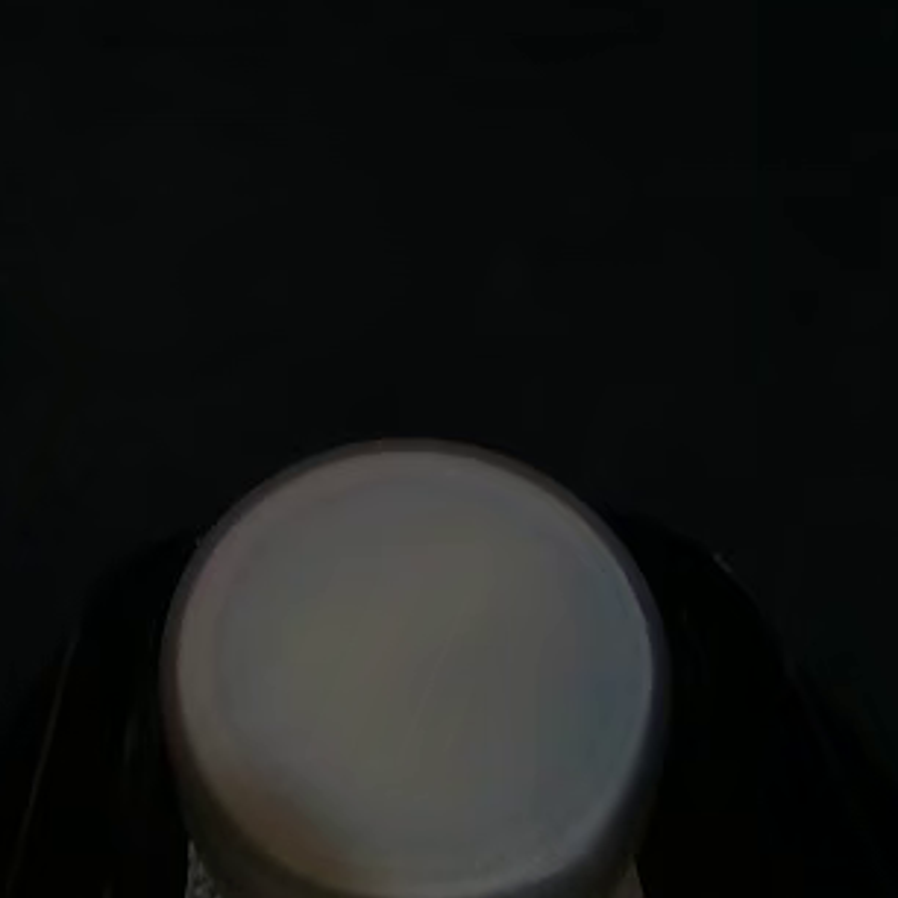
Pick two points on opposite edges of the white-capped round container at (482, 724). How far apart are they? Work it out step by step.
True span ≈ 3.1 cm
Endpoints: (175, 757), (663, 705)
Span in the image = √((663 − 175)² + (757 − 705)²) = 491 px
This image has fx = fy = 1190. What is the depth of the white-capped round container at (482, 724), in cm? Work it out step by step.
Distance = focal length × true span / span in the image = 1190 × 3.1 / 491 = 7.5 cm
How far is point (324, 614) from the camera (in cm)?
7.9
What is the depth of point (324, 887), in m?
0.07
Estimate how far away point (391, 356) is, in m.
0.65
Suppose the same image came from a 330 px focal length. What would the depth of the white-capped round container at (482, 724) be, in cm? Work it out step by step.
Distance = focal length × true span / span in the image = 330 × 3.1 / 491 = 2.1 cm
